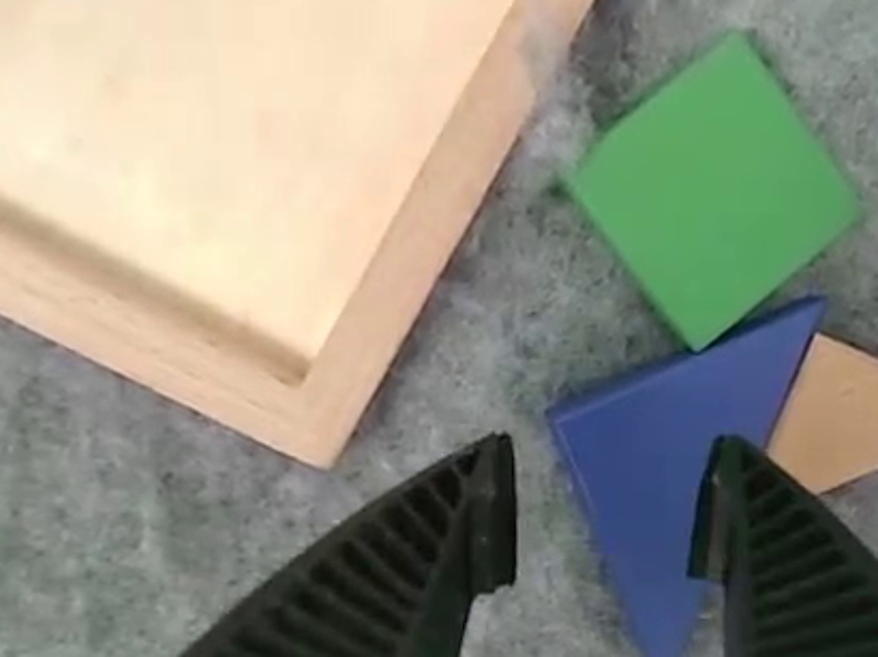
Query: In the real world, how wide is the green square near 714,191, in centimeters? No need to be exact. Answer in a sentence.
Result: To fit around the green square near 714,191, the fingers should spread 4 cm.
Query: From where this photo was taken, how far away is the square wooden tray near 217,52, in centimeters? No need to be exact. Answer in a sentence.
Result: From the lens, the square wooden tray near 217,52 is about 15 cm away.
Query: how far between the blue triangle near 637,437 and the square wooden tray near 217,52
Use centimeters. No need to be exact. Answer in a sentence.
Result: The square wooden tray near 217,52 lies at a distance from the blue triangle near 637,437 of about 9 cm.
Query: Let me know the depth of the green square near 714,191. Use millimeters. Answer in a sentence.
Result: Measured from the camera, the green square near 714,191 is 151 mm away.
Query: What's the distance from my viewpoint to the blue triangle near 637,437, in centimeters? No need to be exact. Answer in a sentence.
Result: Seen from the camera, the blue triangle near 637,437 lies at a depth of 15 cm.
